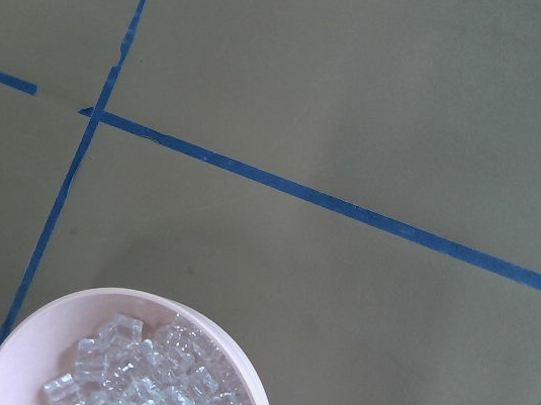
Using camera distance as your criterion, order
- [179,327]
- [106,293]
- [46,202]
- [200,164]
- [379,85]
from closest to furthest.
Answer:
[106,293], [179,327], [379,85], [200,164], [46,202]

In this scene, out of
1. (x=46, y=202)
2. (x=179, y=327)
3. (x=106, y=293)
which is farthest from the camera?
(x=46, y=202)

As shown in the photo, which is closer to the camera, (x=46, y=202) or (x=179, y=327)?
(x=179, y=327)

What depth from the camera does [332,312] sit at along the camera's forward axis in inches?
13.45

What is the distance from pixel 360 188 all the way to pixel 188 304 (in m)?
0.16

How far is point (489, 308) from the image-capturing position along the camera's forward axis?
0.32 m

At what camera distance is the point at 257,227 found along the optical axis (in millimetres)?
364

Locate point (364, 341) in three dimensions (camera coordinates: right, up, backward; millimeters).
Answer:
(67, -100, -333)

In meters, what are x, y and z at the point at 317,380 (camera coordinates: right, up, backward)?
(0.034, -0.129, -0.338)

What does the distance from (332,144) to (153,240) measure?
6.49 inches

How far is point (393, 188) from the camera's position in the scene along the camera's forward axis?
13.44 inches

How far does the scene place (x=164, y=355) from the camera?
0.32 m

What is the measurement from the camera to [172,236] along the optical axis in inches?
15.01

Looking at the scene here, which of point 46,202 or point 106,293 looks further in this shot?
point 46,202

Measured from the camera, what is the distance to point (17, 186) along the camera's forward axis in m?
0.43

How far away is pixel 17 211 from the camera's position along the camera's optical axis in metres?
0.42

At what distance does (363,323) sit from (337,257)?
0.167 feet

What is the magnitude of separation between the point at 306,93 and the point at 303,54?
1.29 inches

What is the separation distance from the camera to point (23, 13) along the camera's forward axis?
0.45 metres

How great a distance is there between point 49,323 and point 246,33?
0.27m

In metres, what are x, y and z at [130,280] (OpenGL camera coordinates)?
(-0.115, -0.064, -0.386)

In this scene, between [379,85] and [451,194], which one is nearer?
[451,194]

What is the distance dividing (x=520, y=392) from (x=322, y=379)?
5.14 inches
